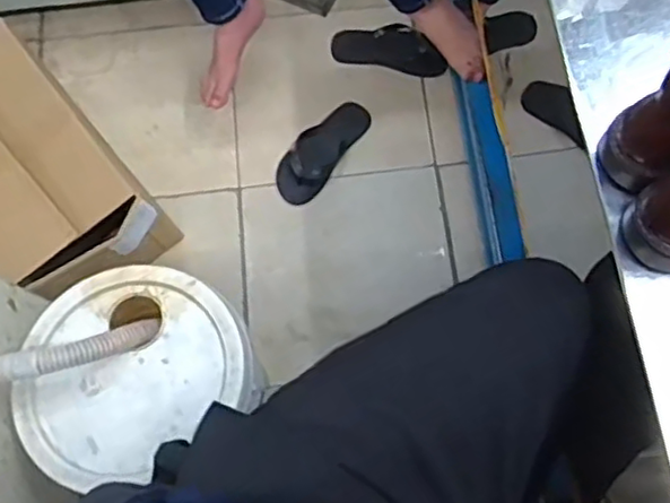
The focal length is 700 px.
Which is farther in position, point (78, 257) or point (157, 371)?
point (78, 257)

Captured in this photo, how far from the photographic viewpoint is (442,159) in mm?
1403

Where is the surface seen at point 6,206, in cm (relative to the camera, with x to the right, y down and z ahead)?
(-52.5, -7.5, 120.0)

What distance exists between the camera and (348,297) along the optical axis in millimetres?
1334

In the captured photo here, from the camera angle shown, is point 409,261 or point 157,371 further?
point 409,261

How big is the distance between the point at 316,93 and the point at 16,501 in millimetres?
946

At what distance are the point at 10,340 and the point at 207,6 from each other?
0.61 metres

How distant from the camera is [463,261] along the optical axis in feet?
4.37

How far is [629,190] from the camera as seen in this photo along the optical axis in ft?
1.87

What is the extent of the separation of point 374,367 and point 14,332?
0.63 m

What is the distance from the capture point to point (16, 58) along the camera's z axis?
1.27 m

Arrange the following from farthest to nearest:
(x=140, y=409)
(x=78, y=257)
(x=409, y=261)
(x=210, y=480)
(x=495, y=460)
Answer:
(x=409, y=261) → (x=78, y=257) → (x=140, y=409) → (x=495, y=460) → (x=210, y=480)

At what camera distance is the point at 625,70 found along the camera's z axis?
0.61 metres

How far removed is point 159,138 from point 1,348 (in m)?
0.59

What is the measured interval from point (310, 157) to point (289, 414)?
34.09 inches

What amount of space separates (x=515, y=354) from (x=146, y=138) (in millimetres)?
1035

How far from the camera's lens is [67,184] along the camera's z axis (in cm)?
121.3

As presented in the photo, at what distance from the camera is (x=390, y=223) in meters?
1.37

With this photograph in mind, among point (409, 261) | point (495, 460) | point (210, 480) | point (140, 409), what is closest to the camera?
point (210, 480)

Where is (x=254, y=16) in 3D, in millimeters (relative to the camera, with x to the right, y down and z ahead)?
(-148, -444, 1328)

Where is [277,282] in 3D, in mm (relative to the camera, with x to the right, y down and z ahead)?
(-106, 57, 1360)

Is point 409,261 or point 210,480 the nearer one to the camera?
point 210,480

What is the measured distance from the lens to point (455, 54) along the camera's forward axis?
1.22m
